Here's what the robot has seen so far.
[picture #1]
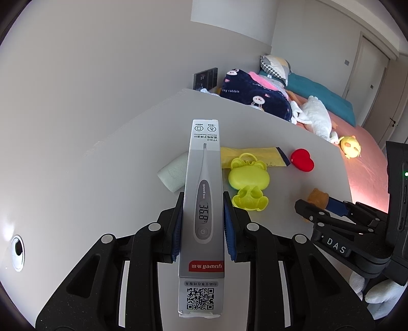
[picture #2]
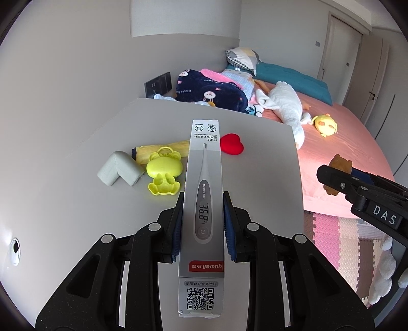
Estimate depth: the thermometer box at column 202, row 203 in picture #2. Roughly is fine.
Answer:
0.10 m
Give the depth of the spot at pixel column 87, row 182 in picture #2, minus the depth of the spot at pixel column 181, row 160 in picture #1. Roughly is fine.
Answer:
0.04 m
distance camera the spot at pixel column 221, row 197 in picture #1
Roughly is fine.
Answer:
0.11 m
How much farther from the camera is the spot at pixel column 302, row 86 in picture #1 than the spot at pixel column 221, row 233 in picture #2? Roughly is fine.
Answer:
1.32 m
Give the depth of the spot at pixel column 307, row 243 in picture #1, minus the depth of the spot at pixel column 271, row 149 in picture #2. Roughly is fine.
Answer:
-0.25 m
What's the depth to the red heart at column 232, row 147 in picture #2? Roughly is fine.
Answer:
0.28 m
